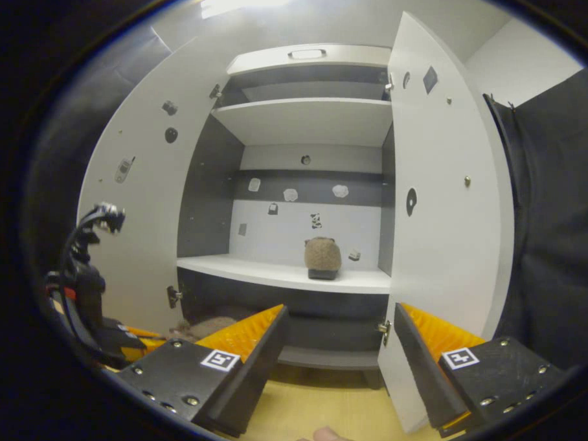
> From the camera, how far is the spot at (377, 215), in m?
0.607 meters
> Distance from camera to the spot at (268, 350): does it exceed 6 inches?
Nope
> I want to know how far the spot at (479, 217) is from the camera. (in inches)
4.0 inches
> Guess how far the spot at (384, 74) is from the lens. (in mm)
414 millimeters
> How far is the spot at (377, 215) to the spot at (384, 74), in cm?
50.3 centimeters
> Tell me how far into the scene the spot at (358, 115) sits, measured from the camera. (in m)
0.457 meters
